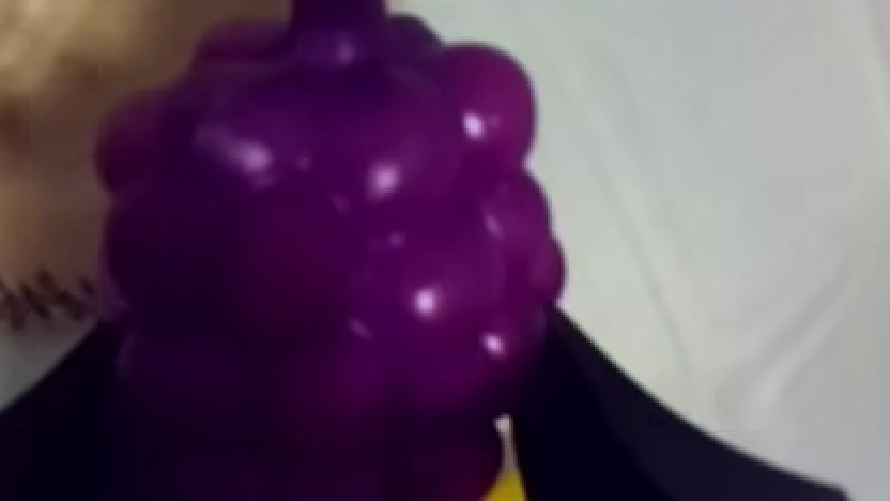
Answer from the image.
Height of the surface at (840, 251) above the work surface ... 0.000 m
